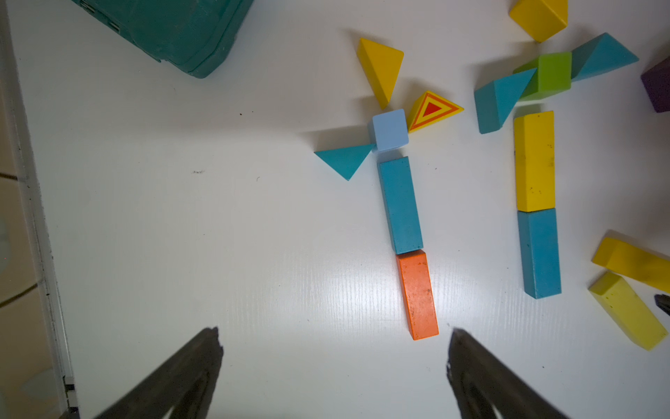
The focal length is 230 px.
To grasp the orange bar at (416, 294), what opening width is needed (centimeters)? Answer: My estimate is 3.1 centimeters.
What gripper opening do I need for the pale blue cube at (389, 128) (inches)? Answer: About 1.3 inches across.
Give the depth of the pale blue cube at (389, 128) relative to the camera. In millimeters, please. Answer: Its depth is about 212 millimeters.
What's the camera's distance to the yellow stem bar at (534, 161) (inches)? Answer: It's roughly 9.2 inches from the lens.
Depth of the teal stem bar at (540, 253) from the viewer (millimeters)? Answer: The camera is 245 millimeters from the teal stem bar at (540, 253).
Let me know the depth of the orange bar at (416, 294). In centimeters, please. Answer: Roughly 24.8 centimeters.
